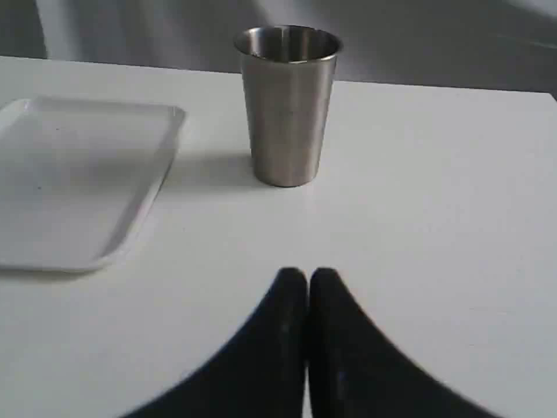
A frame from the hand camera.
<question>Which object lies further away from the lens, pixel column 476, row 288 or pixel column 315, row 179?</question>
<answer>Pixel column 315, row 179.</answer>
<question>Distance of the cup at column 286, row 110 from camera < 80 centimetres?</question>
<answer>Yes.</answer>
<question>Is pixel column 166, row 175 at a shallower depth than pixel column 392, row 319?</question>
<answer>No.</answer>
